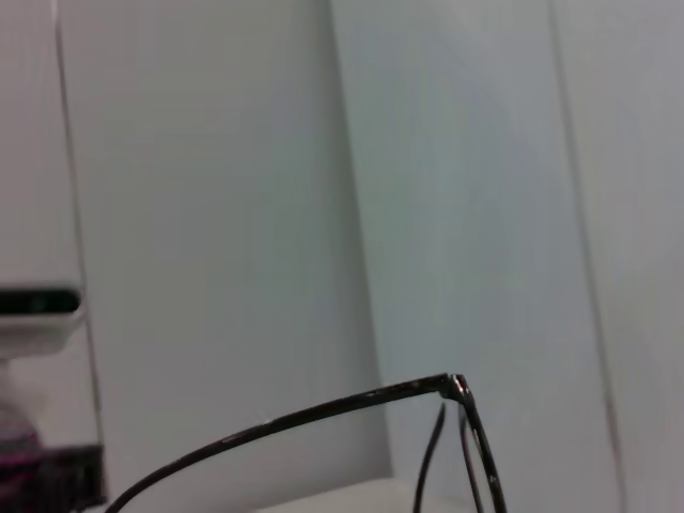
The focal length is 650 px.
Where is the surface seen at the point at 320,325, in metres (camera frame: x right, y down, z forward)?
(-0.042, 0.097, 0.932)

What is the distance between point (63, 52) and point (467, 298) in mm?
549

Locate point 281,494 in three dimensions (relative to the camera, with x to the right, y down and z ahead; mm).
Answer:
(-93, 326, 898)

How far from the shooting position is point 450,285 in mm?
758

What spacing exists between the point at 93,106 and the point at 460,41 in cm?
43.6

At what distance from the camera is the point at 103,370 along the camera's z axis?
0.786 metres

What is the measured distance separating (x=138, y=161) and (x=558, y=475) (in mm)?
591

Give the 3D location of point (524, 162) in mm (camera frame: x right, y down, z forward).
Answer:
(172, -94, 640)

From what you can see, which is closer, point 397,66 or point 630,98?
point 630,98

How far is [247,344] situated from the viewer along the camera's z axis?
2.876 ft

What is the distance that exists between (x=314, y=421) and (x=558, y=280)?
45.4cm

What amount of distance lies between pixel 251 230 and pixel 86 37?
12.02 inches

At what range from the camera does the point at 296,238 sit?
915 millimetres

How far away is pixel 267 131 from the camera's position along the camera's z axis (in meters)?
0.880

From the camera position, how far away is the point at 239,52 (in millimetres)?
859

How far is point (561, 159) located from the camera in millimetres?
598

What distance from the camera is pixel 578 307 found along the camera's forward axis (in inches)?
22.86

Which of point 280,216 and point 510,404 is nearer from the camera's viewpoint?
point 510,404

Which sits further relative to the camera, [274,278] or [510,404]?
[274,278]

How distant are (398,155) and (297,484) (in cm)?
47.5

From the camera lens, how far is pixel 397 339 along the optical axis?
0.896m
